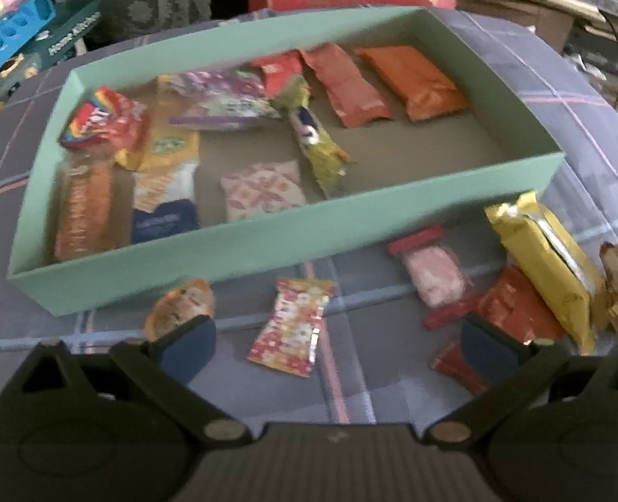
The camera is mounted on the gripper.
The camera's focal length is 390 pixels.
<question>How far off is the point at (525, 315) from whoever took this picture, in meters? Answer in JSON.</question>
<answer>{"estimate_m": 0.199}</answer>
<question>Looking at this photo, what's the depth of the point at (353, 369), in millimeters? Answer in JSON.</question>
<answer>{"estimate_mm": 213}</answer>
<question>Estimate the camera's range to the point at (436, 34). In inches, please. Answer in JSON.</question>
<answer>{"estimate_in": 13.1}</answer>
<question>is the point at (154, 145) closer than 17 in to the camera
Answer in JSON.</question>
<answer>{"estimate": true}</answer>
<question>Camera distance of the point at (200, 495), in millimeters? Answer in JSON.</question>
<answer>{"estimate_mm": 46}</answer>
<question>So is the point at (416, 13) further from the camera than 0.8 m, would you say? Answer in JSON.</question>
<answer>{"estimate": false}</answer>
